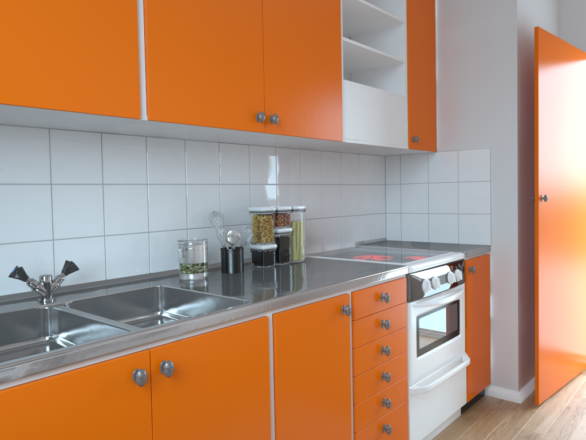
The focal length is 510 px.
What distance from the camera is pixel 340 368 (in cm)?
178

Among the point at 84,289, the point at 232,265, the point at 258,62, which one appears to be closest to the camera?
the point at 84,289

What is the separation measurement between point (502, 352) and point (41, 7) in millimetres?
2767

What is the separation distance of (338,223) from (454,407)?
3.69 feet

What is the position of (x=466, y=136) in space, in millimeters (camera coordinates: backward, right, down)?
(-2947, 1094, -454)

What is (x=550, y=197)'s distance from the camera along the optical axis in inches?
111

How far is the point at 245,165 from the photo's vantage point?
93.0 inches

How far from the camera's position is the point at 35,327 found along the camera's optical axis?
4.89 feet

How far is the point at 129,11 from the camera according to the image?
1501 millimetres

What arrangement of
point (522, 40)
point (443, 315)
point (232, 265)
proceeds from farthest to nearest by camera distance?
1. point (522, 40)
2. point (443, 315)
3. point (232, 265)

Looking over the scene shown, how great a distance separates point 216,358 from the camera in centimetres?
135

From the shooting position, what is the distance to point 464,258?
8.64ft

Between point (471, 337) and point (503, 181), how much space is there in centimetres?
87

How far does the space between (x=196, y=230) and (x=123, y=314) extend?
0.55 m

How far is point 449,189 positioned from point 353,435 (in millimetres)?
1672

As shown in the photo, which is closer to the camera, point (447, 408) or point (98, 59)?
point (98, 59)

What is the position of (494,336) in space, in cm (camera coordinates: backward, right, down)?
(-289, 123, 69)

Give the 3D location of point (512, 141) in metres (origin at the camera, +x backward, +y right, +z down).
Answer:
(-2.78, 1.29, -0.40)

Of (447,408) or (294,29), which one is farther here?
(447,408)

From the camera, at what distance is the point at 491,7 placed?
2.82 meters

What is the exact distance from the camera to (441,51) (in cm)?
302

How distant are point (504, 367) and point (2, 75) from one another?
2806 millimetres

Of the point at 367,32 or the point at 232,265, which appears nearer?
the point at 232,265
